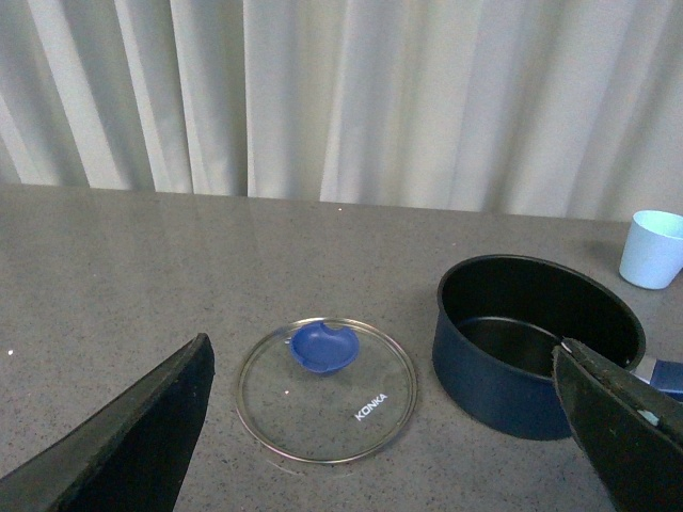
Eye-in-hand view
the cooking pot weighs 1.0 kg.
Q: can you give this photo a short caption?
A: a cooking pot, its see-through lid and a small cup sit on a grey tabletop in front of a pale curtain.
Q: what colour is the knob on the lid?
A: the knob is blue.
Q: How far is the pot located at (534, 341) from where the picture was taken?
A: 451 millimeters
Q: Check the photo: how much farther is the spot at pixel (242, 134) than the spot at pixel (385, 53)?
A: 98 millimeters
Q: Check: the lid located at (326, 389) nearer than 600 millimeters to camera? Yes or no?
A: yes
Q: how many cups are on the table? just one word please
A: one
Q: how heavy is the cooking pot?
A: the cooking pot weighs 1.0 kg.
